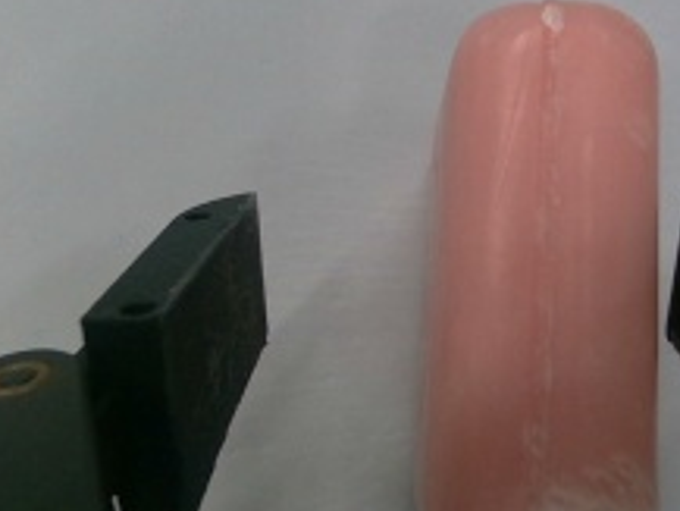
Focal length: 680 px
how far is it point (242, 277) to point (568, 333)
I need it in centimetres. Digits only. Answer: 4.6
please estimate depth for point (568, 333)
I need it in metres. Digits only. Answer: 0.081
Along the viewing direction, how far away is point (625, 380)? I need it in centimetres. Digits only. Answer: 8.0
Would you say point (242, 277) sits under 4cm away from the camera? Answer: No
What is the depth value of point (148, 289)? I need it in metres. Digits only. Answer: 0.078
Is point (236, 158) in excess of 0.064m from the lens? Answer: Yes
